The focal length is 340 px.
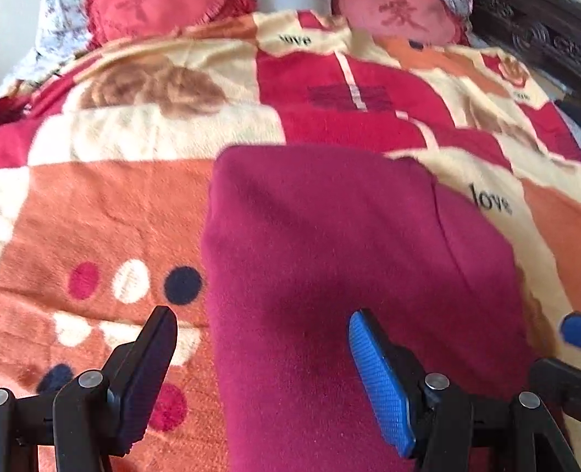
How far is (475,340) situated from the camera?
6.03 inches

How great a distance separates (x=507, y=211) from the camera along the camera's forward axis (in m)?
0.285

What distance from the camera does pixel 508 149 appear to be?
0.341 metres

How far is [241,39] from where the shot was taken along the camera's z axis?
444mm

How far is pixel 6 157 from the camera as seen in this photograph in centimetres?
26.1

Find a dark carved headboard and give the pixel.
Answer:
(558,40)

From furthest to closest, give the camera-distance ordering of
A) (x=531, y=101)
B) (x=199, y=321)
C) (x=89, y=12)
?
1. (x=89, y=12)
2. (x=531, y=101)
3. (x=199, y=321)

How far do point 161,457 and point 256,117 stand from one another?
0.286 m

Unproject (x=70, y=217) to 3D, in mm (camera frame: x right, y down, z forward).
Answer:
(-194, -16, 253)

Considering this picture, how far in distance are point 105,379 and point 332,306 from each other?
11.3cm

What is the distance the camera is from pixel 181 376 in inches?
7.54

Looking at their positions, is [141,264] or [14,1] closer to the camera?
[141,264]

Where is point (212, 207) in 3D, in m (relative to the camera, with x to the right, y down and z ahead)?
(-0.048, -0.018, 0.207)

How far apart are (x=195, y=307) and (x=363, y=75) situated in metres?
0.397

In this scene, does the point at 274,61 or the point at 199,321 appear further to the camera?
the point at 274,61

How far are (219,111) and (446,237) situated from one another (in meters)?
0.240

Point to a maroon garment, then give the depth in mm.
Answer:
(312, 287), 167 mm

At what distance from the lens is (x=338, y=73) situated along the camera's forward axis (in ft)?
1.463

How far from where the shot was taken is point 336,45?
0.469 m
